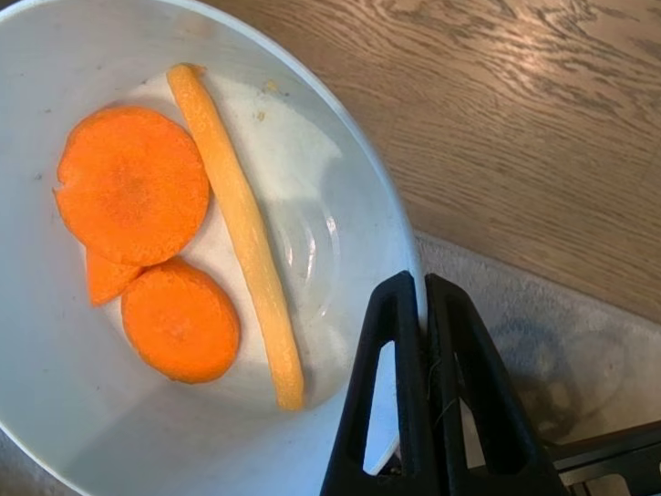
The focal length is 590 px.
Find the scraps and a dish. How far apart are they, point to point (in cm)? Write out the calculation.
Scraps: pixel (137, 188), depth ≈ 15.5 cm
Dish: pixel (15, 366), depth ≈ 15.1 cm
Gap in the image plane ≈ 5.6 cm
Depth gap = 15.5 − 15.1 = 0.4 cm
Distance = √(gap in the image plane² + depth gap²) = √(5.6² + 0.4²) = 5.6 cm
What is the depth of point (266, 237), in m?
0.159
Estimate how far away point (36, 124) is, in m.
0.141
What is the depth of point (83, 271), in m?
0.167
